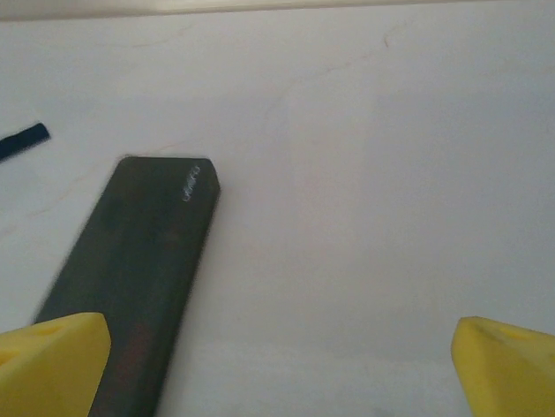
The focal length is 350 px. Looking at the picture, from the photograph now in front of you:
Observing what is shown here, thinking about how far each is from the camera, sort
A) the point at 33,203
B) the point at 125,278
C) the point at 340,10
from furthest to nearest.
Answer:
the point at 340,10 > the point at 33,203 > the point at 125,278

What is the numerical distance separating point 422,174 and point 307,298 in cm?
11.5

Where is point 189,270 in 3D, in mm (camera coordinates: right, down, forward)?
(-49, 34, 191)

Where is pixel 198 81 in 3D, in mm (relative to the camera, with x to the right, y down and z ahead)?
(-73, -116, 315)

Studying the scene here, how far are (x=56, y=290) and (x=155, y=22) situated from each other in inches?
13.07

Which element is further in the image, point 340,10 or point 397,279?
point 340,10

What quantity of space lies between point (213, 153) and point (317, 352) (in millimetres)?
159

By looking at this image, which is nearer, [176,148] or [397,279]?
[397,279]

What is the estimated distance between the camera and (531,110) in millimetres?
255

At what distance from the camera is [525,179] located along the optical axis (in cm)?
22.0

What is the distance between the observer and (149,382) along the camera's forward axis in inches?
6.18

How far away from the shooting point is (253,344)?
0.582 ft

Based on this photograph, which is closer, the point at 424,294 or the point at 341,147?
the point at 424,294

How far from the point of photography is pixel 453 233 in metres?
0.203

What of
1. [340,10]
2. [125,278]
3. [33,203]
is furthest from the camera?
[340,10]

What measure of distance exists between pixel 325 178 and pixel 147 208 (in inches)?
4.57

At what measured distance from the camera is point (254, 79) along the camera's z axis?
0.308 m

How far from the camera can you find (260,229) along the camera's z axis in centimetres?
21.7

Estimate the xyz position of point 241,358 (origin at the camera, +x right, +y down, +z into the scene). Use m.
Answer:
(-0.018, 0.075, 0.174)

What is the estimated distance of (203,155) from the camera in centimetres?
26.0

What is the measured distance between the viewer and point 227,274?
201mm

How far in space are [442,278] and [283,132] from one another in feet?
0.492

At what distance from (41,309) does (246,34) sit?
1.009 ft
